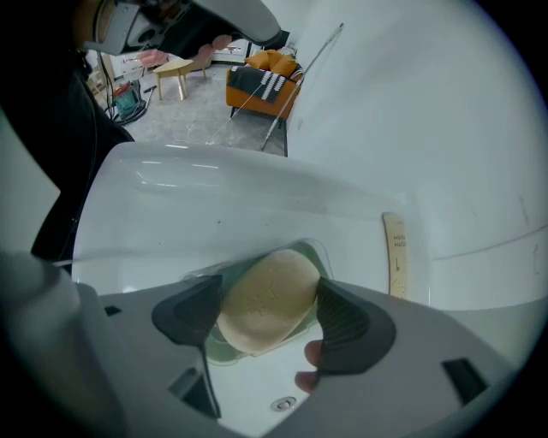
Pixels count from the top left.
Let me check the distance from the spot at pixel (282, 138) to the spot at pixel (306, 304).
A: 75.8 centimeters
B: 37.8 centimeters
C: 151.7 centimeters
C
Depth comparison between the spot at pixel (229, 304) and the spot at pixel (288, 184): which is farther?
A: the spot at pixel (288, 184)
B: the spot at pixel (229, 304)
A
Can you tell if the spot at pixel (325, 119) is closer to the camera than the spot at pixel (282, 138)?
A: Yes
B: No
A
What's the length of the vector from the spot at pixel (325, 119) to the spot at pixel (288, 184)?
A: 64.3 centimeters
B: 21.0 centimeters
C: 36.8 centimeters
D: 12.0 centimeters
A
